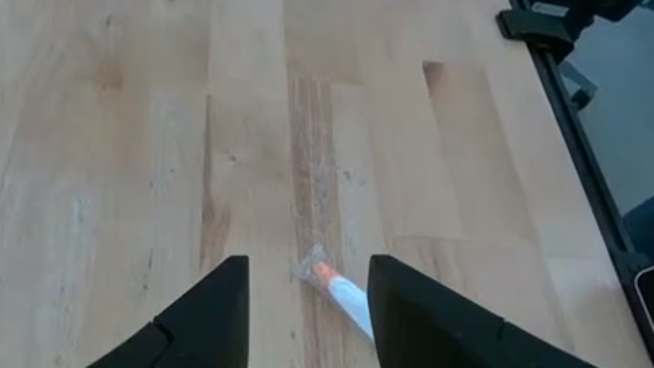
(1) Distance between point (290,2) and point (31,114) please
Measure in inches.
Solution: 7.2 in
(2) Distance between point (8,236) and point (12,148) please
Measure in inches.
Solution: 1.8 in
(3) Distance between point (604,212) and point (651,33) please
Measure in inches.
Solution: 82.9 in
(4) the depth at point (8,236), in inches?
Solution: 8.4 in
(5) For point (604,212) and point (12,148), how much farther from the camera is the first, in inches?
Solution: 4.0 in
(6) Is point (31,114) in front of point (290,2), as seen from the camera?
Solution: yes
